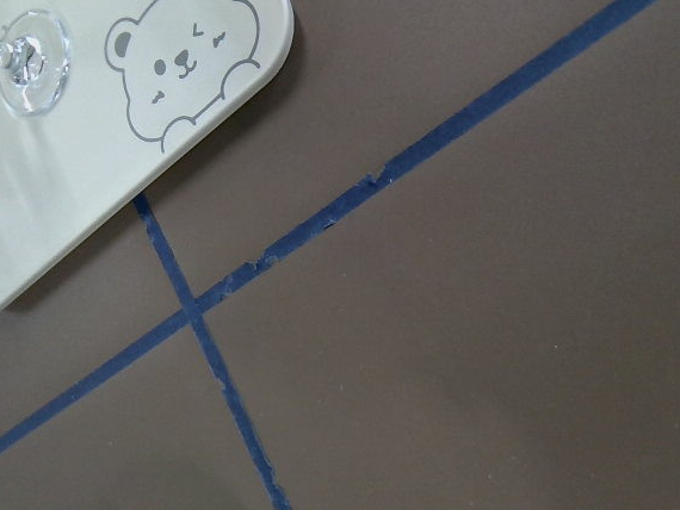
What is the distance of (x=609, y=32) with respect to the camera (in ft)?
0.733

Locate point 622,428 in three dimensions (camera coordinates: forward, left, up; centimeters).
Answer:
(22.2, -11.5, -7.1)

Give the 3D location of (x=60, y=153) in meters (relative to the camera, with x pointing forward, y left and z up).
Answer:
(0.359, 0.181, 0.066)

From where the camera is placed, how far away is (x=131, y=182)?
331 millimetres

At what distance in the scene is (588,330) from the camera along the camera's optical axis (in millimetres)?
227

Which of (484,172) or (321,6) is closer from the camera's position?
(484,172)

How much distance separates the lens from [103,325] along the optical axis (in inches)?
13.59

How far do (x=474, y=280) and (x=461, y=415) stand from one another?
6.2cm

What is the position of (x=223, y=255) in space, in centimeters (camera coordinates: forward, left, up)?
(30.6, 6.4, 0.0)

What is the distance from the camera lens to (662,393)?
0.216m

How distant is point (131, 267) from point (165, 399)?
3.21 inches

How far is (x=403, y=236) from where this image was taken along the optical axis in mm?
261

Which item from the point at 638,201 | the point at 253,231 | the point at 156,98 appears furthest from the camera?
the point at 156,98

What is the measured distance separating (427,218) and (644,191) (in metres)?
0.090

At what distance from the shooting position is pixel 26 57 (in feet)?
1.202

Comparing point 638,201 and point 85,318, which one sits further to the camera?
point 85,318

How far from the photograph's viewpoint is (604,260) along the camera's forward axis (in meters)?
0.225

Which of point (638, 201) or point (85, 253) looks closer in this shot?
point (638, 201)

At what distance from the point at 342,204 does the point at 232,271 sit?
7.5 centimetres

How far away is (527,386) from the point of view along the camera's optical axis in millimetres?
238

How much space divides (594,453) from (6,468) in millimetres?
380

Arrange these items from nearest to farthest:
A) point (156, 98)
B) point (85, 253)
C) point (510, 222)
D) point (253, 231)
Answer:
point (510, 222)
point (253, 231)
point (156, 98)
point (85, 253)

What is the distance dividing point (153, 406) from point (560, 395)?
0.227 metres
